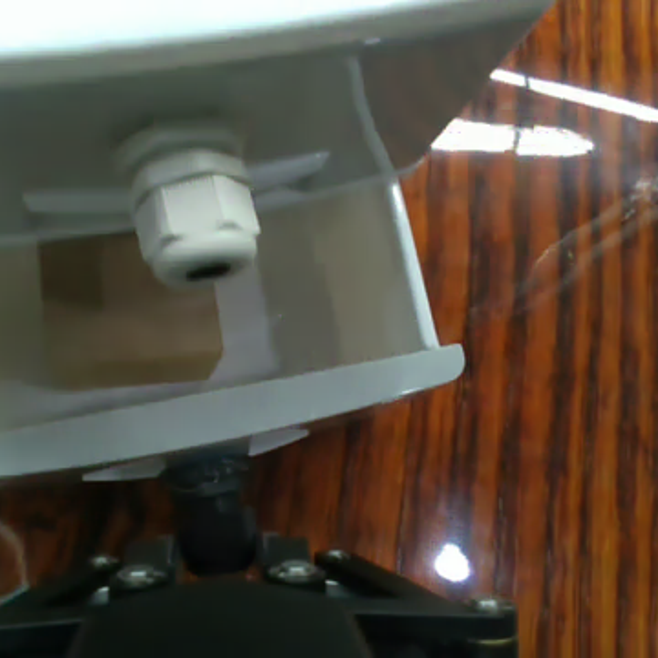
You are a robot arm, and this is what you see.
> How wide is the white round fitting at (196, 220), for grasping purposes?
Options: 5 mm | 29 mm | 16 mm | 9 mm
29 mm
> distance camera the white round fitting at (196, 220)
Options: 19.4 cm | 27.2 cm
19.4 cm
